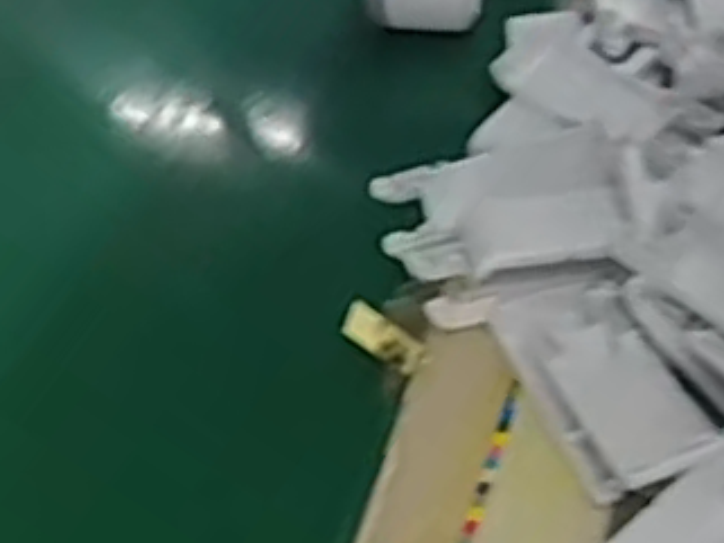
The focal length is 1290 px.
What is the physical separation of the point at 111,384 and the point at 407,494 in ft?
0.663

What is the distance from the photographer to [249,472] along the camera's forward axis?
2.035 ft

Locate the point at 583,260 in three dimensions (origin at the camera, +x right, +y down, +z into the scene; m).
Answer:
(0.088, -0.005, 0.508)

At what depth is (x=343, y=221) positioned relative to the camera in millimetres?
631

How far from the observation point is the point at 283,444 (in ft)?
2.038

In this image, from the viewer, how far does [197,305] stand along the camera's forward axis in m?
0.629

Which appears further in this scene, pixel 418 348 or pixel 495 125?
pixel 495 125

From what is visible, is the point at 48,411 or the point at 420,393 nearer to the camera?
the point at 420,393

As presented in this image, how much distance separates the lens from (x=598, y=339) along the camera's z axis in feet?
1.618

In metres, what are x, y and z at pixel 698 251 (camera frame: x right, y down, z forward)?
(0.129, -0.009, 0.485)

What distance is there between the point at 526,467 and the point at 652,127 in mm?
191

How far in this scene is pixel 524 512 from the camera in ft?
1.470

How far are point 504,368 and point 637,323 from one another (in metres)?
0.056

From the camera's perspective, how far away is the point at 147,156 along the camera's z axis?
2.073 ft

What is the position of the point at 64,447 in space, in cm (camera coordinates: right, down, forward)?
(-13.3, 8.1, 61.3)

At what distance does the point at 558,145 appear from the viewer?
566 millimetres

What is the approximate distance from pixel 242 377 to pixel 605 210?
199 millimetres

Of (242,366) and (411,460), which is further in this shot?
(242,366)

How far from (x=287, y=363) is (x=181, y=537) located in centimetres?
9.4

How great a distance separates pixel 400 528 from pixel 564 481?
0.201ft

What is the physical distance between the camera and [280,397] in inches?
24.58
